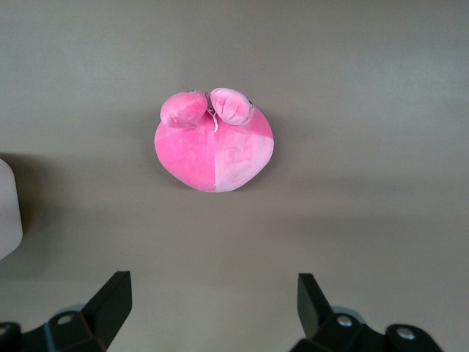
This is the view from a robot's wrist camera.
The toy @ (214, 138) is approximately 17.9 centimetres in width.
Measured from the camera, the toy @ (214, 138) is 36.7 centimetres away.
